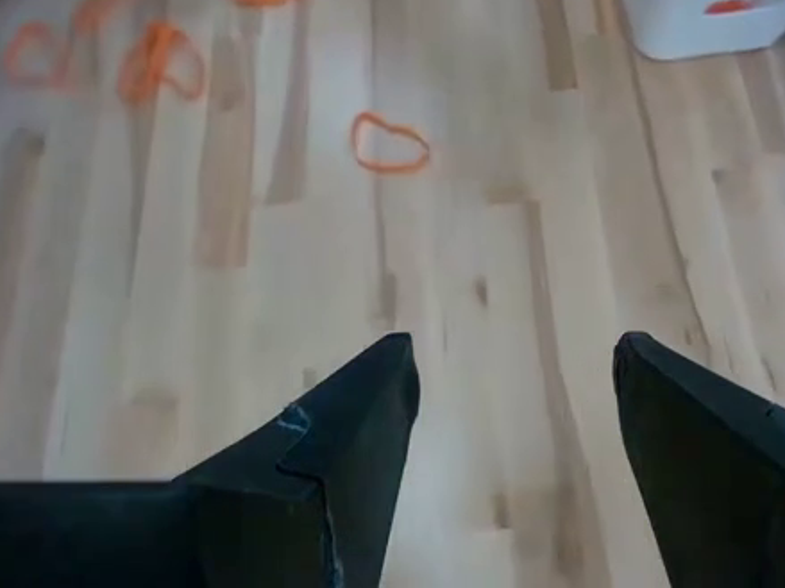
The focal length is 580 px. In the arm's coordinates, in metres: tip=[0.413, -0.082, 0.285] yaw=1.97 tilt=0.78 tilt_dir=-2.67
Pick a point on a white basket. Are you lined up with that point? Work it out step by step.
White basket: pixel (676, 33)
Going straight down, the gripper lands at: (519, 476)
Gap right in the image: about 0.131 m
Gap up in the image: about 0.317 m
Image right, in the arm's axes = (cos(yaw), sin(yaw)) = (cos(1.97), sin(1.97)) = (-0.389, 0.921)
Image up, in the arm's axes = (-sin(yaw), cos(yaw)) = (-0.921, -0.389)
Move = gap right * image right + gap up * image up = 0.131 * (-0.389, 0.921) + 0.317 * (-0.921, -0.389) = (-0.343, -0.003) m
Goal = tip + move = (0.413, -0.082) + (-0.343, -0.003) = (0.070, -0.085) m
Distance to move = sqrt((-0.343)^2 + (-0.003)^2) = 0.343 m
Lined up (within 0.02 m)? 0.343 >= 0.02, so no
